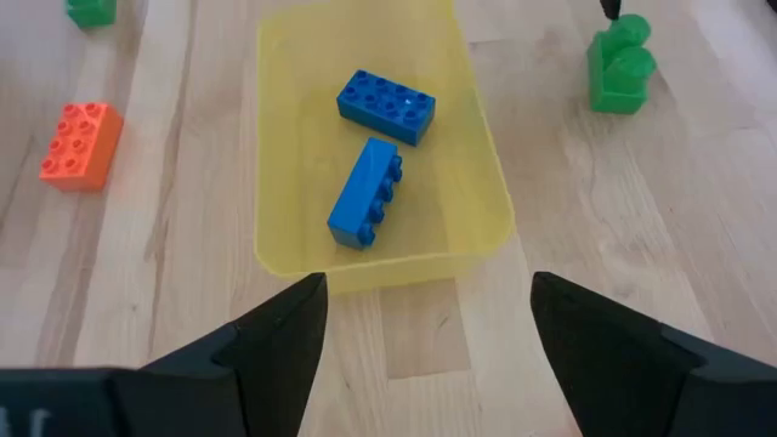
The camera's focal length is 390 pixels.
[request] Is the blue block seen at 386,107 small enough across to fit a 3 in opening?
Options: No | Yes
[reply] Yes
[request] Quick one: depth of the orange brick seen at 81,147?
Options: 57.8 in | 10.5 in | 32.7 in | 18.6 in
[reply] 10.5 in
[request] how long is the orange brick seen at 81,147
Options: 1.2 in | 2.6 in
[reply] 2.6 in
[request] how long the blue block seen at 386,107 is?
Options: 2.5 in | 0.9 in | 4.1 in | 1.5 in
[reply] 2.5 in
